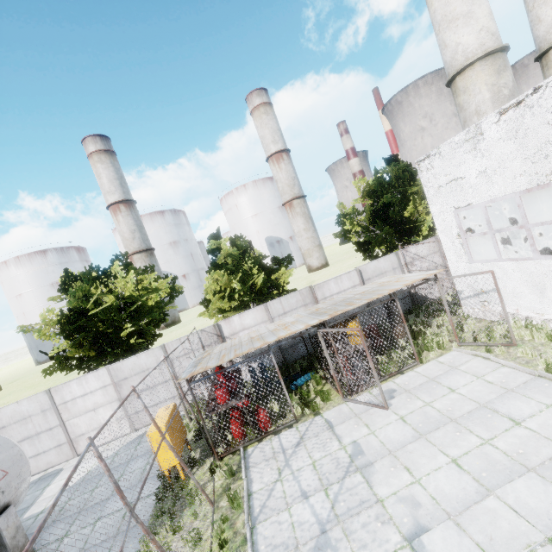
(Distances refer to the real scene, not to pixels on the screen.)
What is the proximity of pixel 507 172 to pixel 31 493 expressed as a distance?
22924 mm

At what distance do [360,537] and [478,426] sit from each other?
13.6 feet

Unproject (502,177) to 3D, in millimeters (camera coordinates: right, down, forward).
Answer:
(8011, -3494, 9766)

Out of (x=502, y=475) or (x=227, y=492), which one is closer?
(x=502, y=475)

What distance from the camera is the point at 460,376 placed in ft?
30.8

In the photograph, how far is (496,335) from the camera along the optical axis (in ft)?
34.8

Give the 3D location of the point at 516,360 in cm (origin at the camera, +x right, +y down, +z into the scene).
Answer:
(798, 279, 917)

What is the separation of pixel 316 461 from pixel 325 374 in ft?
16.8

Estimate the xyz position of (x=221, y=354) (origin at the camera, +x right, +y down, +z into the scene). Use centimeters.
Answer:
(-216, 308, 1088)

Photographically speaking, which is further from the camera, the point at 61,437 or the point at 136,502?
the point at 61,437

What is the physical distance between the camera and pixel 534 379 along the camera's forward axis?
8078 millimetres

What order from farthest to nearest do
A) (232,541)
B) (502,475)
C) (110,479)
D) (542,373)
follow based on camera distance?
(542,373) > (232,541) > (502,475) > (110,479)

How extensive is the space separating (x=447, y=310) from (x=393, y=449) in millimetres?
6150

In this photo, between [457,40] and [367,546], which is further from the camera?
[457,40]

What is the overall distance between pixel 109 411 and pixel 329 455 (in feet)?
39.3

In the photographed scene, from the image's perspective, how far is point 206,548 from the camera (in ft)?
21.7

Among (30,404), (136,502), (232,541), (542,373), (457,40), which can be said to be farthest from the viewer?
(457,40)

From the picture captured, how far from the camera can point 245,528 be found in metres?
6.75

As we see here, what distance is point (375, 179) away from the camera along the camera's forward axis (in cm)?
1950

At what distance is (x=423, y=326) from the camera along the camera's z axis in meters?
13.9

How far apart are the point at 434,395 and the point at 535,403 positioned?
2439 mm

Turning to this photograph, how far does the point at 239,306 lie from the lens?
54.8 ft

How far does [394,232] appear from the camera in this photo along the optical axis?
18.2 metres
